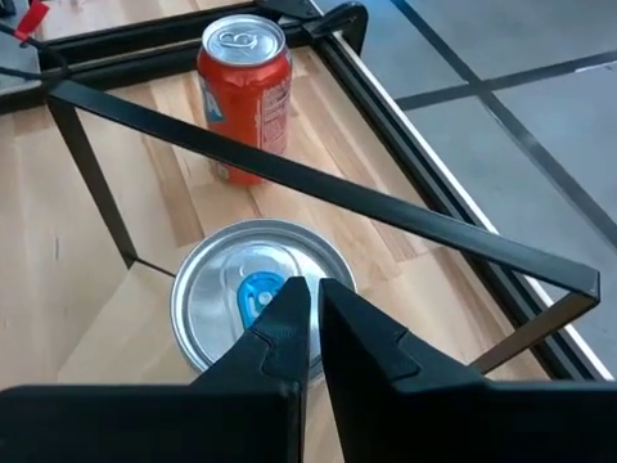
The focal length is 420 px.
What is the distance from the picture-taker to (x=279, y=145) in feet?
1.098

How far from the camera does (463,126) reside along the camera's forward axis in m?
1.681

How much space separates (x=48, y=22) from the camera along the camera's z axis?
1.511ft

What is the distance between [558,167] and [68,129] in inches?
69.37

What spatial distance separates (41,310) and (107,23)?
0.349 m

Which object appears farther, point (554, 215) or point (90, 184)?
point (554, 215)

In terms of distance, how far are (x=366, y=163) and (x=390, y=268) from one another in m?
0.107

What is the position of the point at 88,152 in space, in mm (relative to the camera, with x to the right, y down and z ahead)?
(-101, -36, 186)

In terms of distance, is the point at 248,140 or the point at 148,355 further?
the point at 248,140

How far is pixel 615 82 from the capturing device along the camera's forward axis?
6.235 ft

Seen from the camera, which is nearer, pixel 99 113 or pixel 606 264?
pixel 99 113

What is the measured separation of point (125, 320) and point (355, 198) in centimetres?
17.4

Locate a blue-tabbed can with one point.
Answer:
(257, 313)

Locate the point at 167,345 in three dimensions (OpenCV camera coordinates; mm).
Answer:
(-82, 66, 238)

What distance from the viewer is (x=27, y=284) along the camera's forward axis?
29.4 centimetres

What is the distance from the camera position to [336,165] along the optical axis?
1.258 ft

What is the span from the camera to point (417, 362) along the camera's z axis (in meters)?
0.066

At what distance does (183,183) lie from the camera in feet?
1.171
